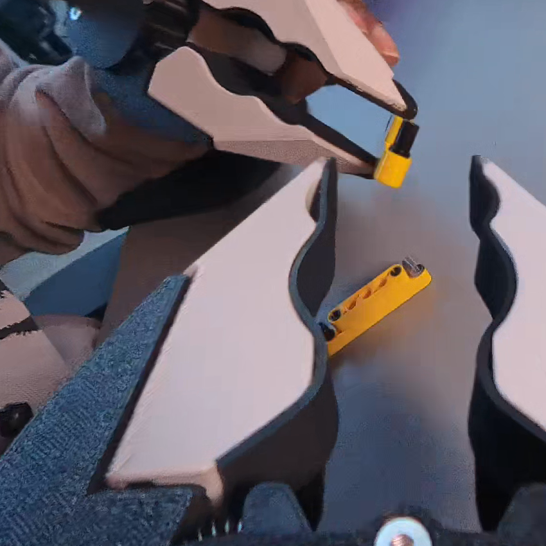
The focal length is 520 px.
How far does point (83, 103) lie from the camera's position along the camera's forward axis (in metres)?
0.35

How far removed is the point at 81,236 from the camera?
444mm

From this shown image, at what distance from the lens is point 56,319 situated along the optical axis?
362 mm

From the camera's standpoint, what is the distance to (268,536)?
5.8 cm

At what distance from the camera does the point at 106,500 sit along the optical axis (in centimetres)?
7.0

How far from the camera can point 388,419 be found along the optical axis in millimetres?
201
